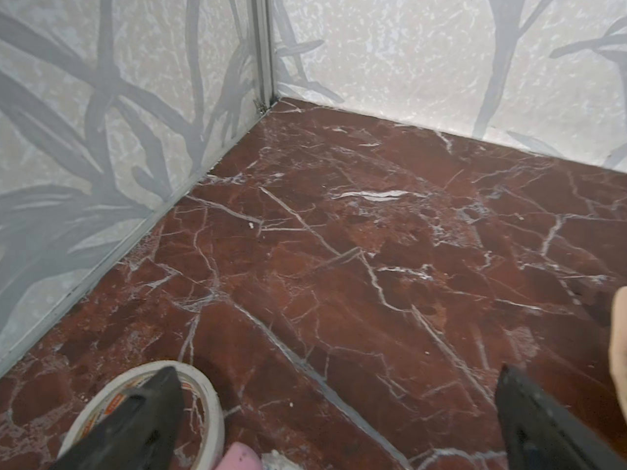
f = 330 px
Moving forward 0.04 m along where it's aimed, does the hand stay short of the tape roll?
A) No
B) Yes
Answer: B
Is the target, the tape roll, left or right of where the fingers are?
A) right
B) left
Answer: B
